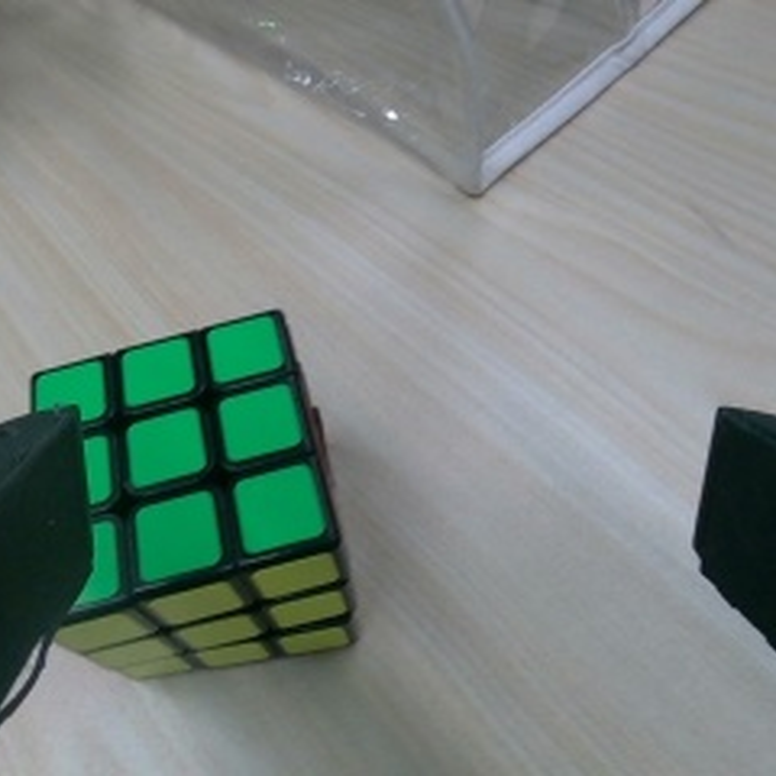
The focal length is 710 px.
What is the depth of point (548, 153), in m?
0.250
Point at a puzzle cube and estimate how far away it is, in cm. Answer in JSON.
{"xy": [218, 583], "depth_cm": 12.2}
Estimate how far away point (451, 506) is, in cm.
18.2
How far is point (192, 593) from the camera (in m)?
0.123
